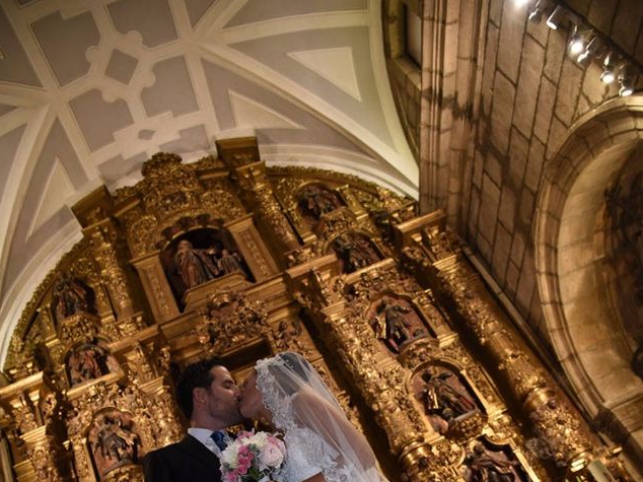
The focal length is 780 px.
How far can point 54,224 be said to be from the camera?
11222mm

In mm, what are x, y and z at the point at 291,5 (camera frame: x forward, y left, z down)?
(10603, 405, -3189)

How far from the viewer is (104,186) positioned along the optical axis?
11.4 metres

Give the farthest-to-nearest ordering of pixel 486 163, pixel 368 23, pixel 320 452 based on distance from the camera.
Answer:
1. pixel 368 23
2. pixel 486 163
3. pixel 320 452

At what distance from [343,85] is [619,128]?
18.2 feet

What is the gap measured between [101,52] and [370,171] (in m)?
4.09

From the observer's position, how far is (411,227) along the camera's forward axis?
31.8ft

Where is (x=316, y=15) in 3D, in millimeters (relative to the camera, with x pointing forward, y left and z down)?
(10697, 62, -3079)

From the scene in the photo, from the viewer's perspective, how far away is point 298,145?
11.9m

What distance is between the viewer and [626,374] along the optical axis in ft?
24.8

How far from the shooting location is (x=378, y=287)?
952cm

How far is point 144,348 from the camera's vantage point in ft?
29.8

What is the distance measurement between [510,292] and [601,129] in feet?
9.13

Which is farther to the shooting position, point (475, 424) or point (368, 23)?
point (368, 23)

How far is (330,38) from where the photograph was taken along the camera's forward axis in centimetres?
1088

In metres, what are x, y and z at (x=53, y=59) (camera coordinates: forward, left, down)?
(10.27, 3.52, -2.38)

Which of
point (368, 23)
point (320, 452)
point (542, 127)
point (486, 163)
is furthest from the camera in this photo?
point (368, 23)

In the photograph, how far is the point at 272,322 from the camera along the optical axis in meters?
9.58

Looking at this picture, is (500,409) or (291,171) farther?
(291,171)

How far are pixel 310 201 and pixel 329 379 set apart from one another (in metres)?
3.11

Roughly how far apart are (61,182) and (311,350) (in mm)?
4630

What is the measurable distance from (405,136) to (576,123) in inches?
179

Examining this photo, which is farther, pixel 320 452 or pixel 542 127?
pixel 542 127
